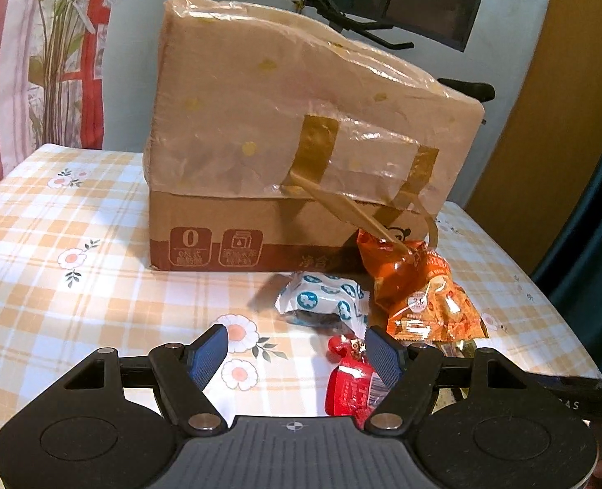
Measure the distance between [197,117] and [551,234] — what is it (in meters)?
0.944

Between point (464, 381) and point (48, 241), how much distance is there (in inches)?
14.14

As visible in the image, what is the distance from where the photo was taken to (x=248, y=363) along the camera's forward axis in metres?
0.218

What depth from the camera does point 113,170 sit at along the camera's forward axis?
0.387m

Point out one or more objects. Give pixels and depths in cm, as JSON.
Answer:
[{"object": "checked tablecloth", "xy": [74, 234], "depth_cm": 26.5}, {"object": "orange chip bag", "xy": [422, 296], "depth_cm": 24.7}, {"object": "cardboard box", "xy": [302, 142], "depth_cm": 22.1}, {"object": "red packet", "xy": [350, 387], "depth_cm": 21.2}]

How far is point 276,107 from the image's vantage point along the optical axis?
19.8 centimetres

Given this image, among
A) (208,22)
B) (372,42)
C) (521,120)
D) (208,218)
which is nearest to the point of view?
(208,22)

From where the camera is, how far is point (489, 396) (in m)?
0.060

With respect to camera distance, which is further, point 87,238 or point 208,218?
point 87,238

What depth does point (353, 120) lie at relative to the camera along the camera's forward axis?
0.220 meters

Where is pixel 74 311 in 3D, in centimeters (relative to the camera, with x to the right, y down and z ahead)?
(-18.6, 5.3, 19.9)

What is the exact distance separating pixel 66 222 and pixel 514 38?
1.651 m

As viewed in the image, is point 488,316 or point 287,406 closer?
point 287,406

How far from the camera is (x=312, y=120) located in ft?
0.694

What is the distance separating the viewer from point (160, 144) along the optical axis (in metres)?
0.191

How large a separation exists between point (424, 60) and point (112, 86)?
1.332 metres

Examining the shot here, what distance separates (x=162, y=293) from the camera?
24.6 cm

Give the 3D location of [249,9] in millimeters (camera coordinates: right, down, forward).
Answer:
(-32, -151, 154)
